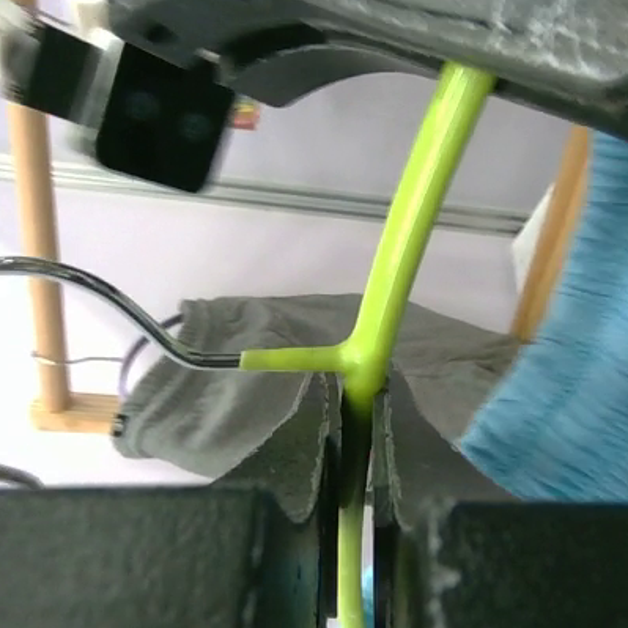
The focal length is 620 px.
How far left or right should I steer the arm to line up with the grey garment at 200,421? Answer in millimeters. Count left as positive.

131

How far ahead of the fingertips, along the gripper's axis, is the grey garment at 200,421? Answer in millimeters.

153

